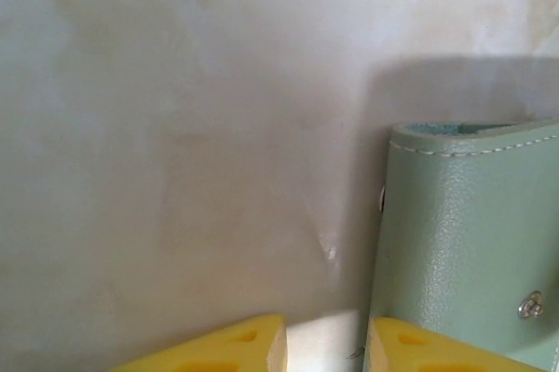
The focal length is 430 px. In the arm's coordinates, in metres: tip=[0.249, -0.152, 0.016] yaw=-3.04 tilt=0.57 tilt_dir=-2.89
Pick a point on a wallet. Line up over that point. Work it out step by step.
Wallet: at (496, 207)
Going straight down, the gripper lands at: (315, 321)
Error right in the image ≈ 0.033 m
Error up in the image ≈ 0.029 m
Image right, in the arm's axes = (cos(yaw), sin(yaw)) = (cos(-3.04), sin(-3.04)) = (-0.995, -0.101)
Image up, in the arm's axes = (-sin(yaw), cos(yaw)) = (0.101, -0.995)
Move = error right × image right + error up × image up = 0.033 × (-0.995, -0.101) + 0.029 × (0.101, -0.995) = (-0.030, -0.032) m
New position = tip + move = (0.249, -0.152) + (-0.030, -0.032) = (0.219, -0.184) m
Length of the move = √((-0.030)² + (-0.032)²) = 0.044 m
Lined up to begin with (within 0.02 m)? 0.044 ≥ 0.02, so no
